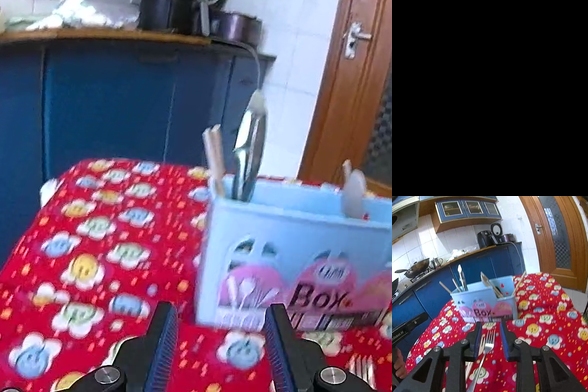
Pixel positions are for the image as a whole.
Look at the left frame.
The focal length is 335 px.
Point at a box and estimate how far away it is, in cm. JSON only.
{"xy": [296, 255], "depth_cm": 24.4}
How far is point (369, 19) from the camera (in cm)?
121.0
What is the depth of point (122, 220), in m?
0.377
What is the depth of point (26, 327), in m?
0.222
